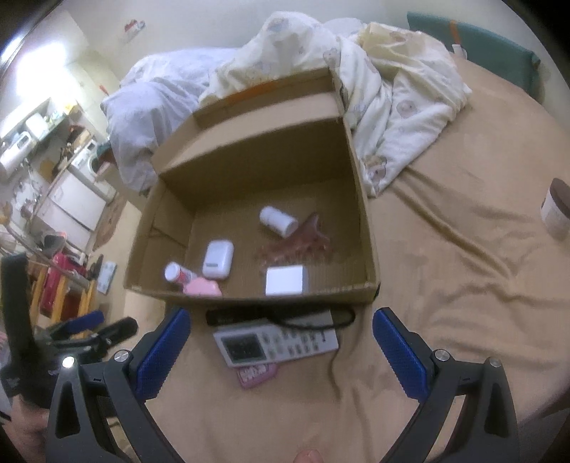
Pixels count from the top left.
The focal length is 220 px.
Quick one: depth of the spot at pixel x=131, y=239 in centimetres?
136.9 centimetres
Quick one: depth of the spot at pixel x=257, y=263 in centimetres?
28.1 centimetres
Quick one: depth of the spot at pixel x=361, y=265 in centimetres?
23.3 centimetres
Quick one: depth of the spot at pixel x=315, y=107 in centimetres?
24.5 centimetres
